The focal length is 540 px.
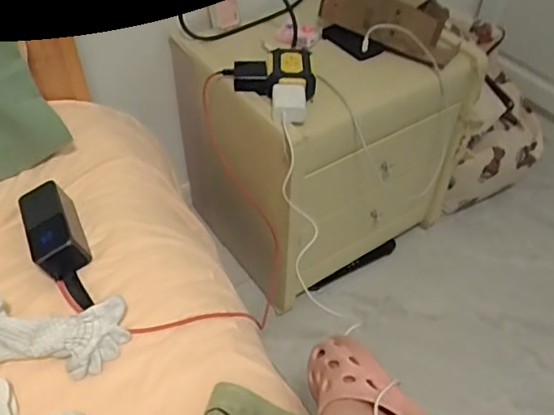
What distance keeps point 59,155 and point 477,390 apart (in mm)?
914

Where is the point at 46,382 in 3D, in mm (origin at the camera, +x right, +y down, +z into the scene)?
(-247, 187, 583)

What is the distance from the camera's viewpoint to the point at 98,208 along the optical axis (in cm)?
75.4

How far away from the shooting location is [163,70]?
1.15 m

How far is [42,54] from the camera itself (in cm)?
83.3

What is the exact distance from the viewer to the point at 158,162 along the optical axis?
885 mm

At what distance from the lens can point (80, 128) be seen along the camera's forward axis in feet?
2.70

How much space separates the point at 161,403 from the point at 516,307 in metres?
0.97

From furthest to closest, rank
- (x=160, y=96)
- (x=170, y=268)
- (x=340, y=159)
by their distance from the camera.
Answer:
(x=160, y=96)
(x=340, y=159)
(x=170, y=268)

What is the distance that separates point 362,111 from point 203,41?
335 millimetres

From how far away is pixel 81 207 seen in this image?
751mm

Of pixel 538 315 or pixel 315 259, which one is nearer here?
pixel 315 259

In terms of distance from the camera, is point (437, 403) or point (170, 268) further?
point (437, 403)

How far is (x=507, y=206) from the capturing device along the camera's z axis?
1.44 metres

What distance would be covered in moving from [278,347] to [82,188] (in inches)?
24.30

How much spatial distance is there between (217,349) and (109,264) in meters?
0.18

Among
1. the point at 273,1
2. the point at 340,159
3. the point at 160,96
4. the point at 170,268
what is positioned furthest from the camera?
the point at 160,96

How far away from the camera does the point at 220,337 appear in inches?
25.02

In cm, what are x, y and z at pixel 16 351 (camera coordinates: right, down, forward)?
(-27.6, 15.2, 57.6)

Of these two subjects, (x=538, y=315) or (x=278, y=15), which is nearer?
(x=278, y=15)

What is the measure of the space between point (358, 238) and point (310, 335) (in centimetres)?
23.9

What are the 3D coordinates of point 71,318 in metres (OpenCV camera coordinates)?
(-0.230, 0.124, 0.606)

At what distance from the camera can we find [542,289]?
4.209ft
